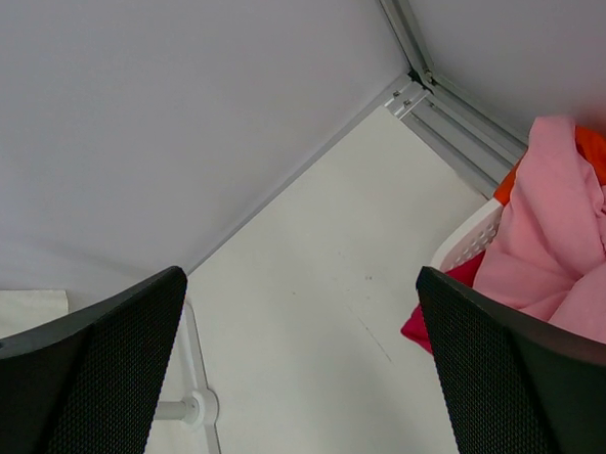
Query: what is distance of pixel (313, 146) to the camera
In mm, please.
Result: 685
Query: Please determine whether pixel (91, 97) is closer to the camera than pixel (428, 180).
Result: yes
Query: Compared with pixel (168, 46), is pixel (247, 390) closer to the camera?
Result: no
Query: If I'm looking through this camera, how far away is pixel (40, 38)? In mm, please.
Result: 418
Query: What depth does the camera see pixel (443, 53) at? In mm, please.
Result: 571
